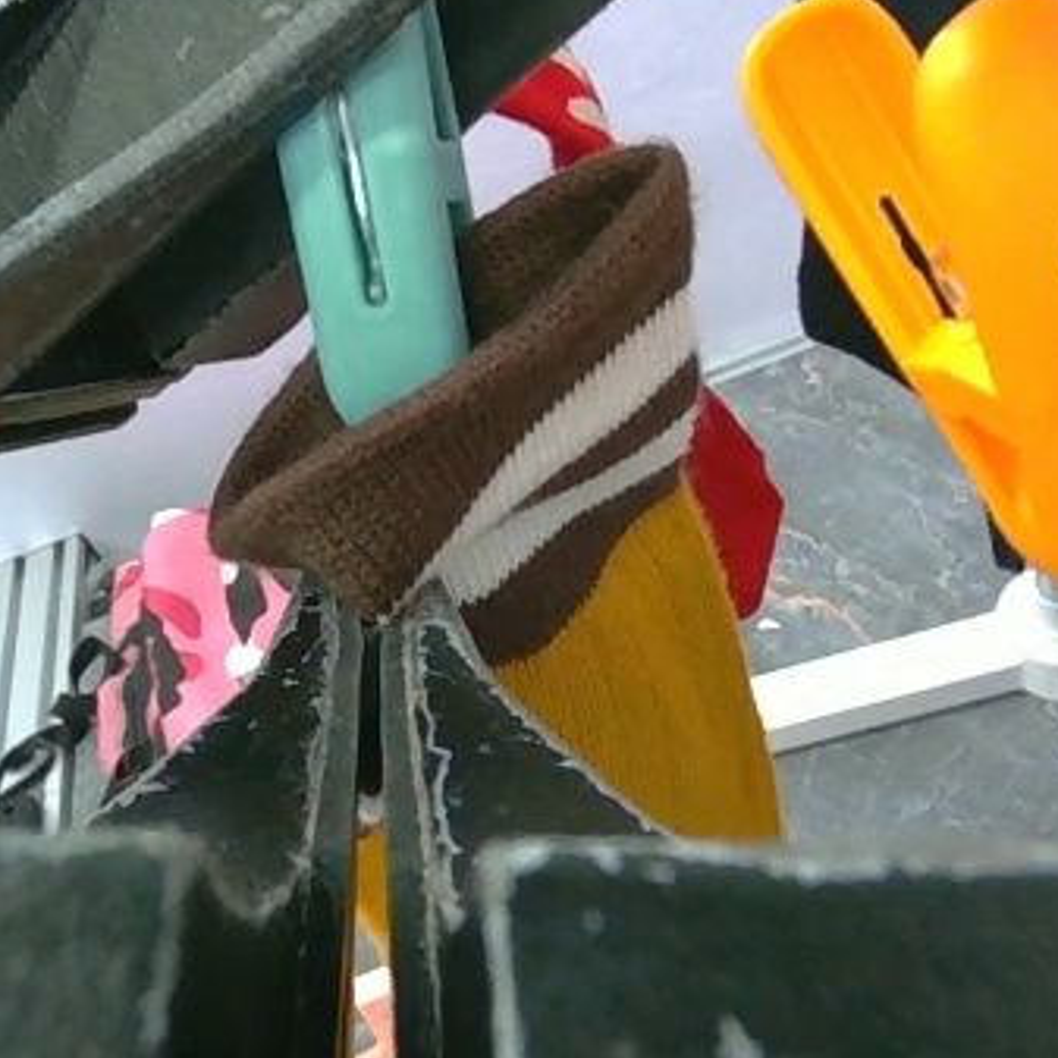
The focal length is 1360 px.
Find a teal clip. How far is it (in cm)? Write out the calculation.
Pixel: (387, 199)
Edge pixels: (354, 71), (410, 393)
Apparent size = √((410 − 354)² + (393 − 71)²) = 327 px
True size ≈ 2.9 cm
Distance from the camera = focal length × true size / apparent size = 1360 × 2.9 / 327 = 12.1 cm
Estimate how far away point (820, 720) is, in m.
0.600
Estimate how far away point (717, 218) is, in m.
0.826
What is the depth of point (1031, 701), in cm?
58.5
